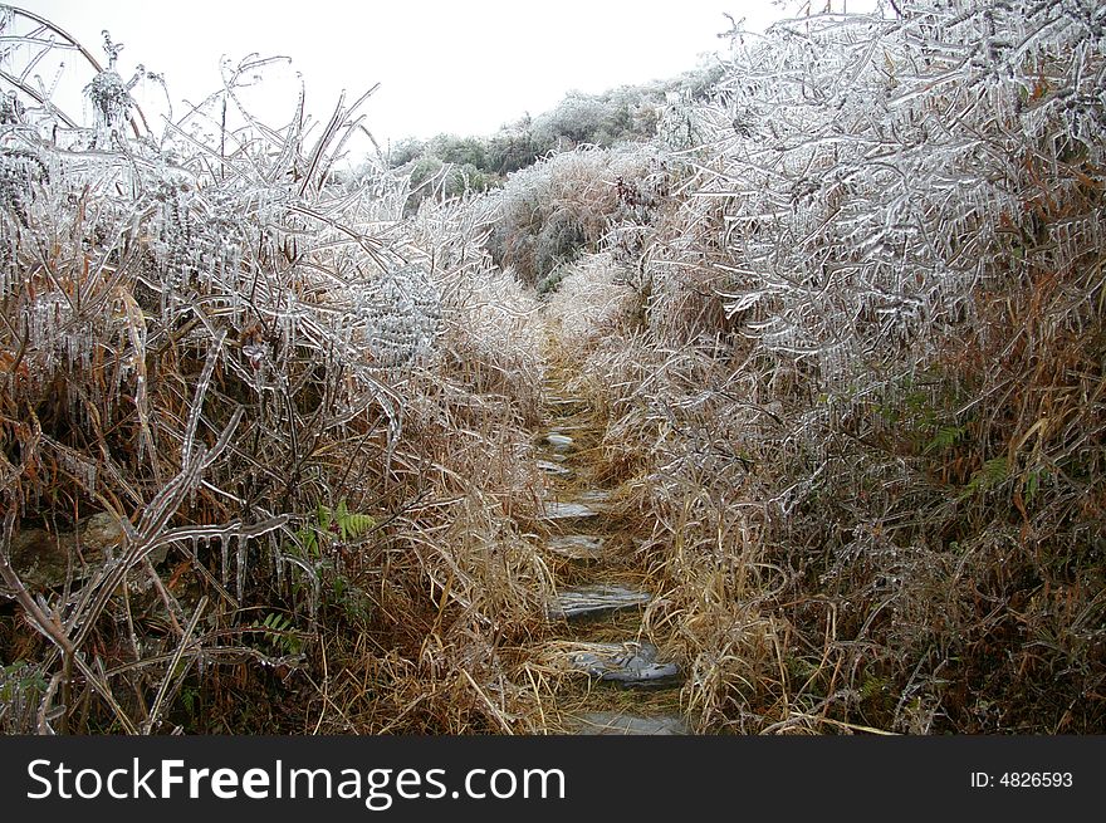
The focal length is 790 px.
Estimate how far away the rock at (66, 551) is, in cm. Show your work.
Endpoints: (11, 561), (122, 536)
True span ~ 33.2 cm
Apparent span = sqrt((122 - 11)**2 + (561 - 536)**2) = 114 px
Distance from the camera = focal length * true span / apparent span = 790 * 33.2 / 114 = 230.1 cm
